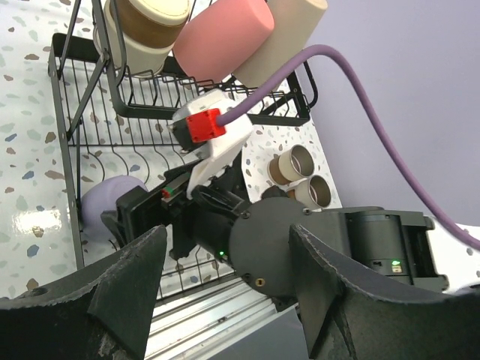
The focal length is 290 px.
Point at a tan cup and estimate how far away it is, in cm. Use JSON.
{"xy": [287, 170], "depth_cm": 64.3}
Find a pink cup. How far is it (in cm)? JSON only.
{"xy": [215, 43], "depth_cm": 31.9}
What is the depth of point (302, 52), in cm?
18.1
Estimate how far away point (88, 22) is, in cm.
52.1
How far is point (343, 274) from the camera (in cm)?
8.4
